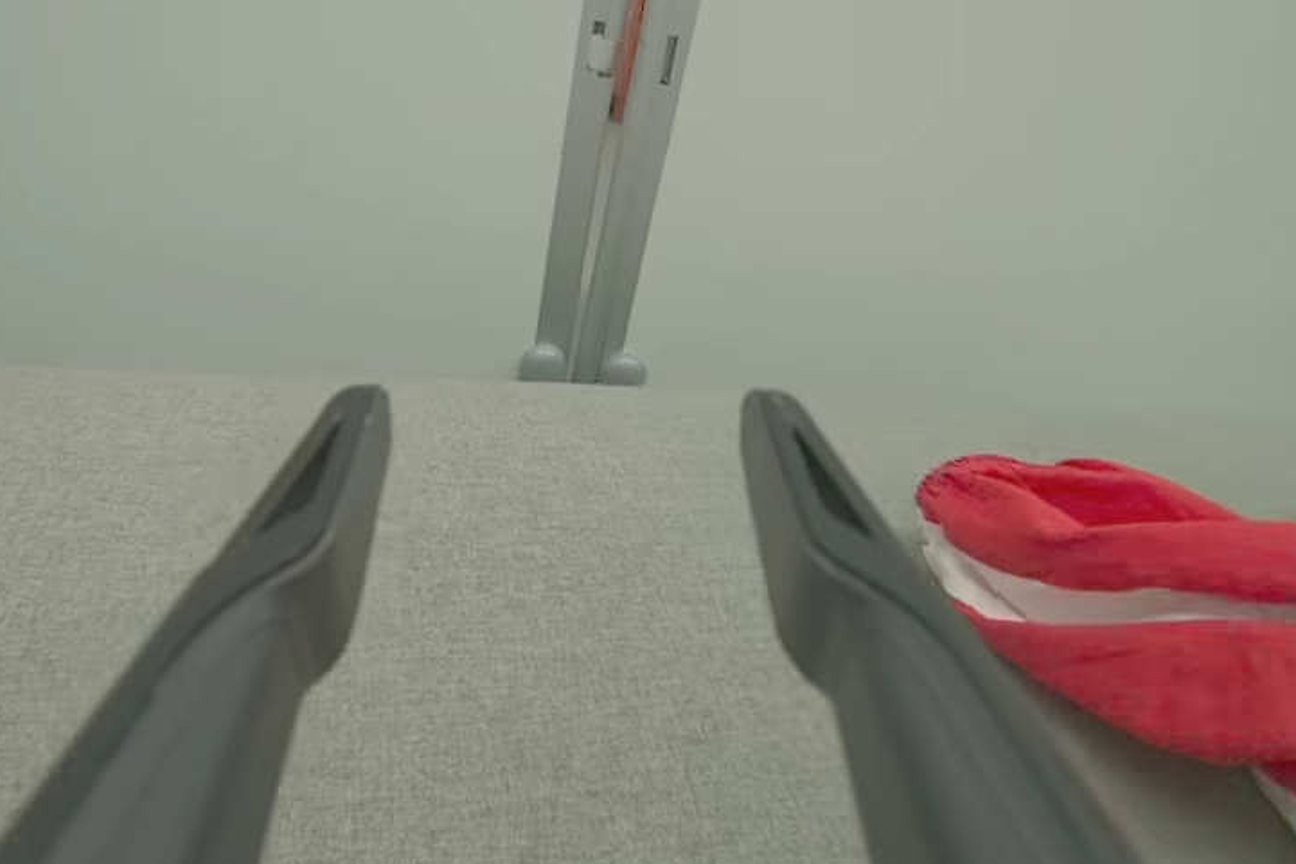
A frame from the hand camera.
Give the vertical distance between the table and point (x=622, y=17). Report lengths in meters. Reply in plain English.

Its height is 0.13 m.

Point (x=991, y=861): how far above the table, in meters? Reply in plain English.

Its height is 0.15 m.

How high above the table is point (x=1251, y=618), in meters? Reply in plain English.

It's 0.05 m up.

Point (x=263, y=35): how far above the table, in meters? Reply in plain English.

Its height is 0.10 m.

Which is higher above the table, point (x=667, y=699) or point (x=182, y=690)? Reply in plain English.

Point (x=182, y=690) is higher.

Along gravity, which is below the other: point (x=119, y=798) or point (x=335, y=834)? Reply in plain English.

It's point (x=335, y=834).

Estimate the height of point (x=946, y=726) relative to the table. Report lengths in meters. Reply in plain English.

Its height is 0.15 m.

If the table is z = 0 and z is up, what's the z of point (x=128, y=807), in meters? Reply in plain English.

It's 0.14 m up.

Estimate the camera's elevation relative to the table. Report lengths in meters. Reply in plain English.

The camera is at 0.20 m.

